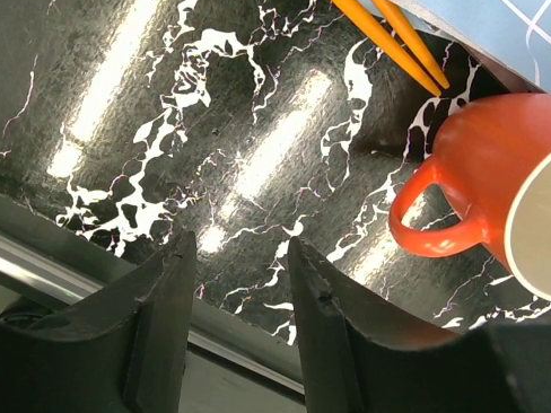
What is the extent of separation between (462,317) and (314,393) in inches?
10.42

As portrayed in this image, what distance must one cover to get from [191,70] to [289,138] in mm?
69

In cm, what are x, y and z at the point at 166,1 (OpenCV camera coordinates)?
(-5.8, -10.9, 22.6)

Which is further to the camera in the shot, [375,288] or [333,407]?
[375,288]

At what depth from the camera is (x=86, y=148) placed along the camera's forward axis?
25.5 cm

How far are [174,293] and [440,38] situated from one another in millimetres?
217

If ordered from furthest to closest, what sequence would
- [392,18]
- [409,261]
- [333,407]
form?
1. [409,261]
2. [392,18]
3. [333,407]

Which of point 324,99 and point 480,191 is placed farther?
point 324,99

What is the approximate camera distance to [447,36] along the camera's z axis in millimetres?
243

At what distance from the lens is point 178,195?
0.272 meters

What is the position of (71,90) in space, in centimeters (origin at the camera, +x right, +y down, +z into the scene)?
(-11.6, -6.6, 24.0)

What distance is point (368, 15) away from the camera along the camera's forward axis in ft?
0.760

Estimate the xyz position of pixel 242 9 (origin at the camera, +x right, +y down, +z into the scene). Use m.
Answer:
(-0.018, -0.106, 0.231)

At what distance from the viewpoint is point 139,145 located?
256mm

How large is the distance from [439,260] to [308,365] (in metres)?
0.223

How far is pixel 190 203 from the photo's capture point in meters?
0.275

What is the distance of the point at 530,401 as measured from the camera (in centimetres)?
3.2

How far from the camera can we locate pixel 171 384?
103 mm

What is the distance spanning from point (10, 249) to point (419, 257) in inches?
10.93

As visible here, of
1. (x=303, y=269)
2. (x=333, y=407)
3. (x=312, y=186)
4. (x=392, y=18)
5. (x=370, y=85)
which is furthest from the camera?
(x=312, y=186)

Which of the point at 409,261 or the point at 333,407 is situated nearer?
the point at 333,407

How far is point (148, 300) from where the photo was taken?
0.089 metres

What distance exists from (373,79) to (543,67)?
97 millimetres
